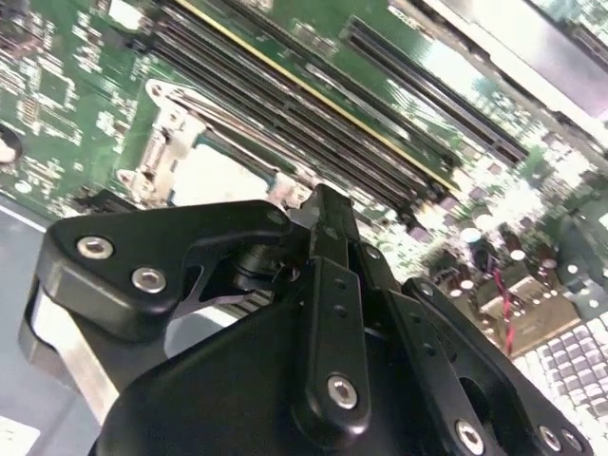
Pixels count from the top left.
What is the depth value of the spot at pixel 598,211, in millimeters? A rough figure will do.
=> 164 mm.
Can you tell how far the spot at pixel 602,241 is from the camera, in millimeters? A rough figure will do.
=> 156 mm.
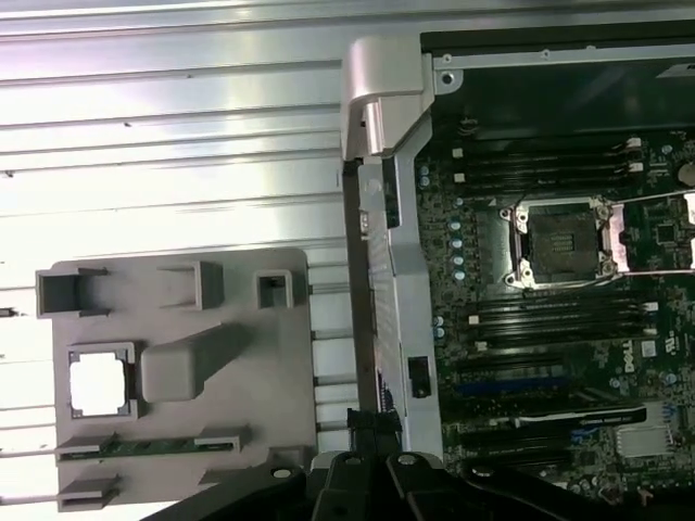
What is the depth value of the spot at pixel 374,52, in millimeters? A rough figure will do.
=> 211 mm.
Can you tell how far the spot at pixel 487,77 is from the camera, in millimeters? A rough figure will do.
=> 226 mm.
